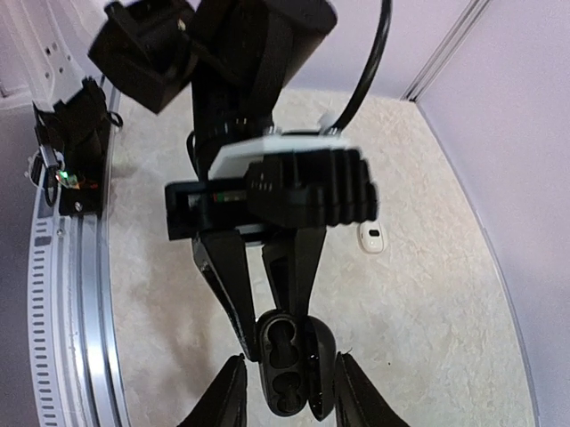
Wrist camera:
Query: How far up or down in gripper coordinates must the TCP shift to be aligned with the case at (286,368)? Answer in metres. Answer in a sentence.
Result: The gripper's vertical error to the case at (286,368), expressed in its own frame, is 0.052 m down.
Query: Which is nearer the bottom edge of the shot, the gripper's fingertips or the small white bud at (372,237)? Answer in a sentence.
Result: The gripper's fingertips are nearer the bottom of the shot than the small white bud at (372,237).
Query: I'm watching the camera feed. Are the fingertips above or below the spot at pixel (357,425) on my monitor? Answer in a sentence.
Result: In the picture, the fingertips are above the spot at pixel (357,425).
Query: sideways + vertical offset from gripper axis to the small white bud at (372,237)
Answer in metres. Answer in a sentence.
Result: To center the small white bud at (372,237) on the tool axis, the gripper moves 0.134 m to the right and 0.141 m down.
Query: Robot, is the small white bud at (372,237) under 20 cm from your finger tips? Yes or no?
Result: No.
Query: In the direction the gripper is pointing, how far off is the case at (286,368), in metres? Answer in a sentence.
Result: Along the tool axis, the case at (286,368) sits beyond the tool tip by 0.038 m.
